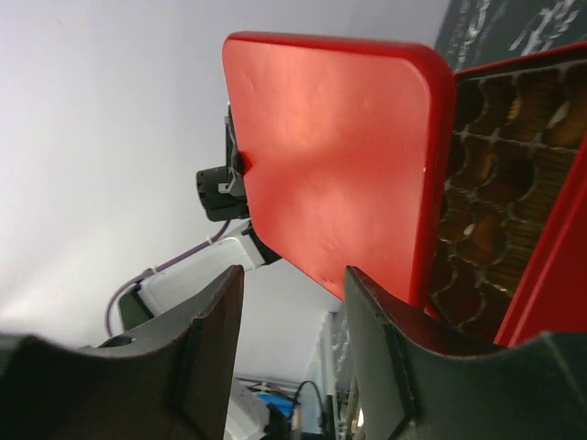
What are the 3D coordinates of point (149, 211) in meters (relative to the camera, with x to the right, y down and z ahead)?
(-0.305, -0.026, 0.741)

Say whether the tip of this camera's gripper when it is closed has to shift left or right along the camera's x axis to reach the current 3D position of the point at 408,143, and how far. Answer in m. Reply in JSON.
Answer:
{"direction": "right", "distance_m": 0.051}

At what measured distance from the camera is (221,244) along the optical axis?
1.587 feet

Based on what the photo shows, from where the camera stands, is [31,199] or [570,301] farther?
[31,199]

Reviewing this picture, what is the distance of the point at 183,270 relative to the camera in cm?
48.9

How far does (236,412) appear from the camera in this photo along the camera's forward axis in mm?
562

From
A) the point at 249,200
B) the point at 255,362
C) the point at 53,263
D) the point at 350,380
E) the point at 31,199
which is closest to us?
the point at 249,200

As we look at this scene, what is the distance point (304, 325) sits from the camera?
2.968 ft

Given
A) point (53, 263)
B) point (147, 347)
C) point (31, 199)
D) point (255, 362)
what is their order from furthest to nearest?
1. point (255, 362)
2. point (53, 263)
3. point (31, 199)
4. point (147, 347)

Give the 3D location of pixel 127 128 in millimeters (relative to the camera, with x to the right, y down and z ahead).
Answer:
(-309, -174, 651)

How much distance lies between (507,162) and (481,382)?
24.3cm

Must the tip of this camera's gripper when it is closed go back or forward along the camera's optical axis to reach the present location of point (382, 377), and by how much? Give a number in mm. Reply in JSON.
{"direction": "back", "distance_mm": 67}

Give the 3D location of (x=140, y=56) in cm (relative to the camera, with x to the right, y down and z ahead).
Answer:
(-25.8, -27.7, 58.7)

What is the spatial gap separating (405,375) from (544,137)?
0.646 ft

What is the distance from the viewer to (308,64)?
0.185 metres

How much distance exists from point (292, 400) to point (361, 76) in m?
0.952

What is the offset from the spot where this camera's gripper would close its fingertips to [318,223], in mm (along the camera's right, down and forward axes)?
(17, -20, 101)

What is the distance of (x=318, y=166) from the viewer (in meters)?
0.220

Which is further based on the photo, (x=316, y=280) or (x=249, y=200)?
(x=249, y=200)

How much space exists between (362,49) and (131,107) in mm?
588

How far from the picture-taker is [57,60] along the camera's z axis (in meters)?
0.593

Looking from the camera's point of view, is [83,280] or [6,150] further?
[83,280]

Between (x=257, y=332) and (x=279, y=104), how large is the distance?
78.7cm

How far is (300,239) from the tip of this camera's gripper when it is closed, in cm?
13.5

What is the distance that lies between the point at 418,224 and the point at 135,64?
0.596 metres

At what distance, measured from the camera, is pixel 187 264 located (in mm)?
489

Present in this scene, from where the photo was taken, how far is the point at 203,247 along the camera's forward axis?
508 mm
